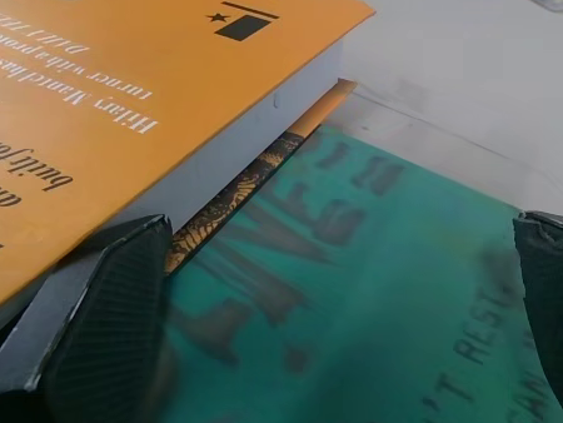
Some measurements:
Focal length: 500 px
(1) From the camera, how far is the teal cover at (x=403, y=293) in centimeters? Write 'None' for anything that's not in the picture.
Solution: 10.8 cm
